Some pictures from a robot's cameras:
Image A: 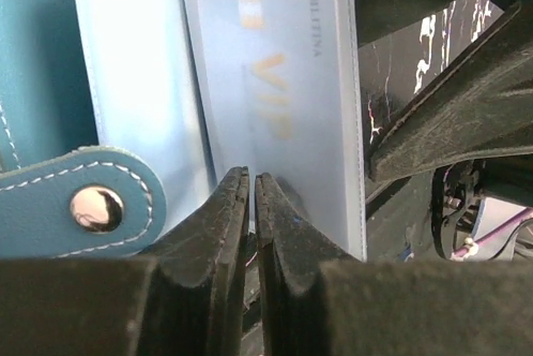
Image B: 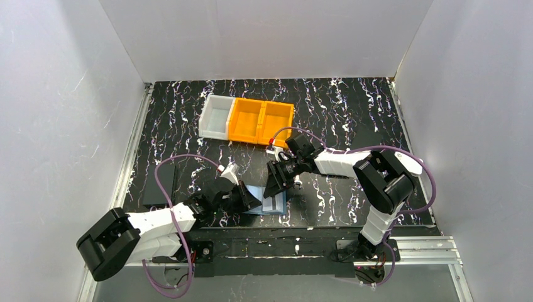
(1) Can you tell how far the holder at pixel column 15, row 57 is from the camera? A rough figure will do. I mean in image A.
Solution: 103 mm
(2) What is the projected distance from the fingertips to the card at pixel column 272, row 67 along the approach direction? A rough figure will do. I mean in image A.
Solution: 15 mm
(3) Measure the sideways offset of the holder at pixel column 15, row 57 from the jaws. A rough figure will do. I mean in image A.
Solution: 52 mm to the left
